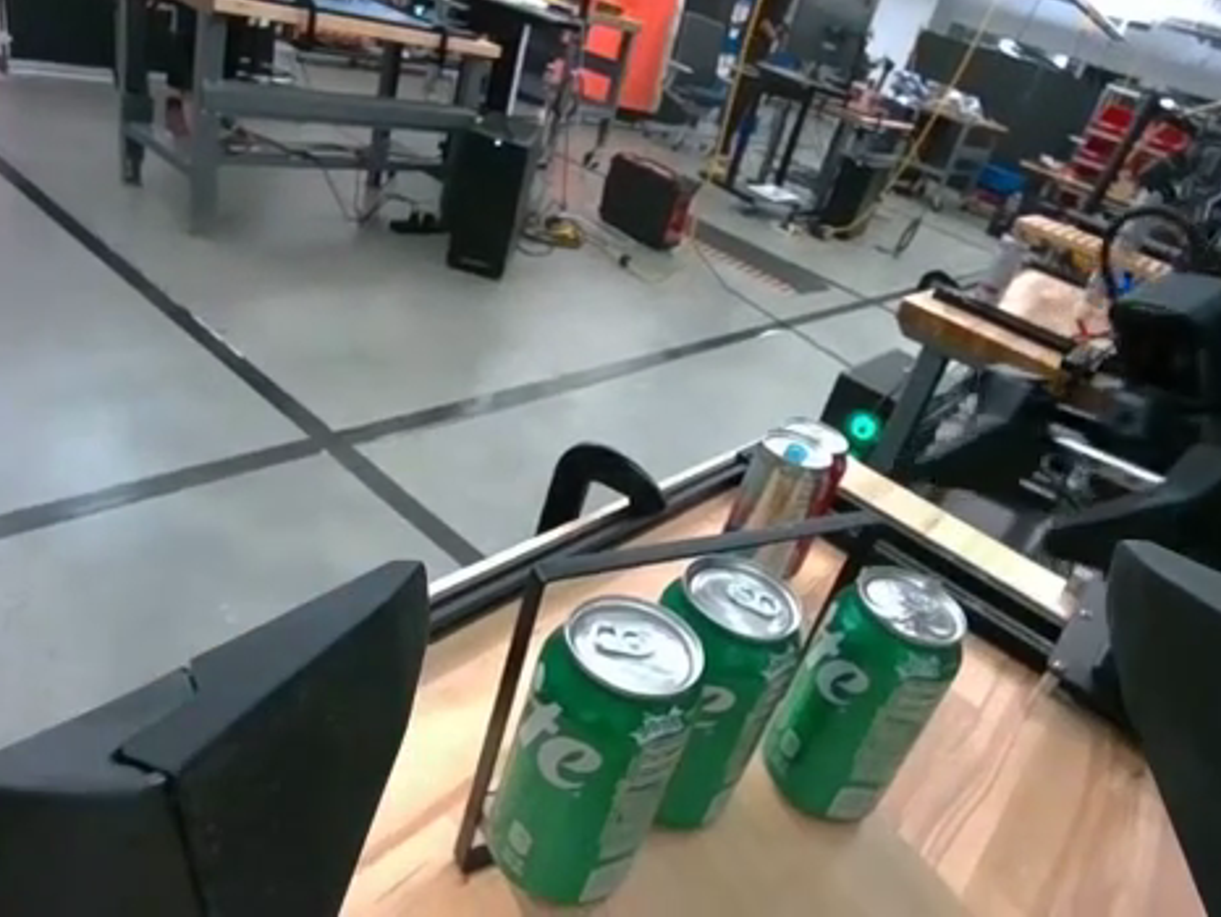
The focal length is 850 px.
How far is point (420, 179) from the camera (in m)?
4.254
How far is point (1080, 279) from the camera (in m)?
2.178
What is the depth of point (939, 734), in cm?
58.8
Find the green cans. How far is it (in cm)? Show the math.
Position in the image: (669, 695)
Opposite edges: (517, 722), (664, 791)
Size in the image = √((664 − 517)² + (791 − 722)²) = 162 px
Actual size ≈ 6.2 cm
Depth = focal length × actual size / size in the image = 850 × 6.2 / 162 = 32.5 cm
